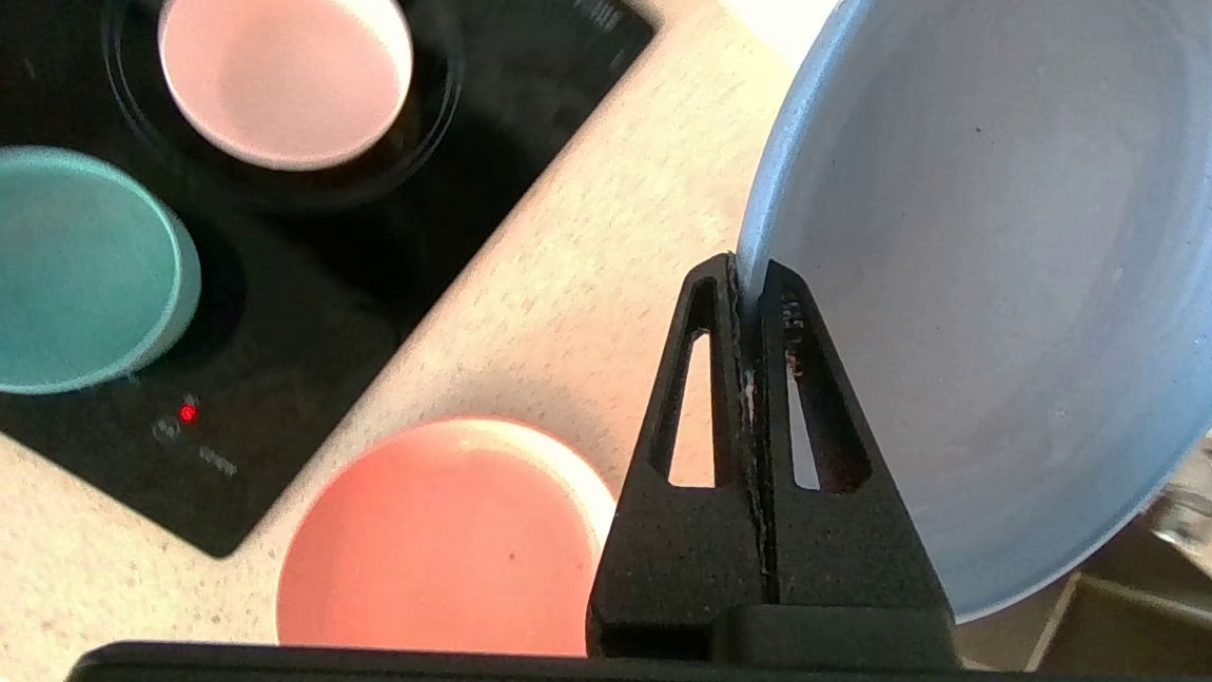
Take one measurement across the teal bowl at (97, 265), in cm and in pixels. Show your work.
Physical size ≈ 12.1 cm
Edge pixels: (97, 159), (97, 385)
Size in pixels = 385 − 159 = 226 px
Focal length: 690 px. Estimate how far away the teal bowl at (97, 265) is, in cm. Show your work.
Distance from the camera = focal length × physical size ÷ size in pixels = 690 × 12.1 ÷ 226 = 36.9 cm
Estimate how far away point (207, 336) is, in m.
0.402
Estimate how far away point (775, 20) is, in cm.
52.9
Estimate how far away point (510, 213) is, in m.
0.465
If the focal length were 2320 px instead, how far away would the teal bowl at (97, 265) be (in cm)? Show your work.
Distance from the camera = focal length × physical size ÷ size in pixels = 2320 × 12.1 ÷ 226 = 124.2 cm
